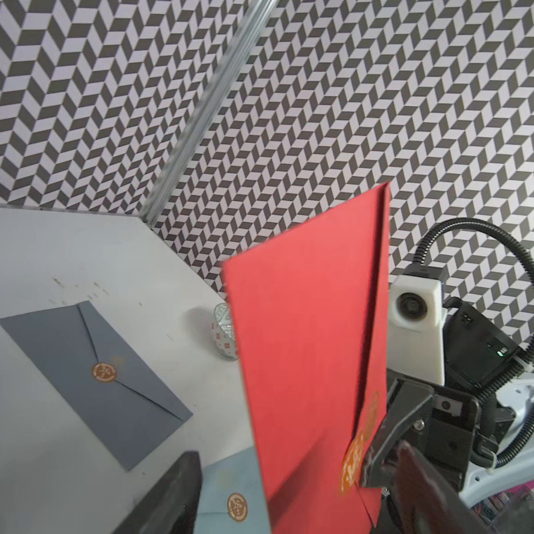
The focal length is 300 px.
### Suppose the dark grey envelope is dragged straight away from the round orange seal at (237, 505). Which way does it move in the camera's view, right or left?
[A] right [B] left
[B]

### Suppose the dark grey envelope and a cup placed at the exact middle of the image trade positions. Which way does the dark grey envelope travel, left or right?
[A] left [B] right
[B]

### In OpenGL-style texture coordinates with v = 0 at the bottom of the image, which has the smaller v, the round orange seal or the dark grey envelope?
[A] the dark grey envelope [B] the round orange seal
[B]

